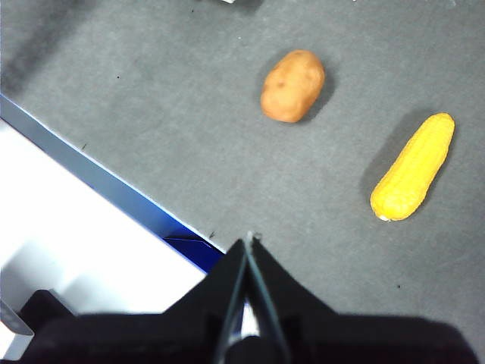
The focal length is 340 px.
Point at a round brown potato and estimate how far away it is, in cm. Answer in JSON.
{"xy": [293, 85], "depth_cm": 37.8}
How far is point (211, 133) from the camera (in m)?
0.439
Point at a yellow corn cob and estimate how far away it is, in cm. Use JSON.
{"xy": [414, 167], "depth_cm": 34.3}
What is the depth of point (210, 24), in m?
0.489
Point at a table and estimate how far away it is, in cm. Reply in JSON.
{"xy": [190, 114], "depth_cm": 45.2}
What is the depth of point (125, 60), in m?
0.495
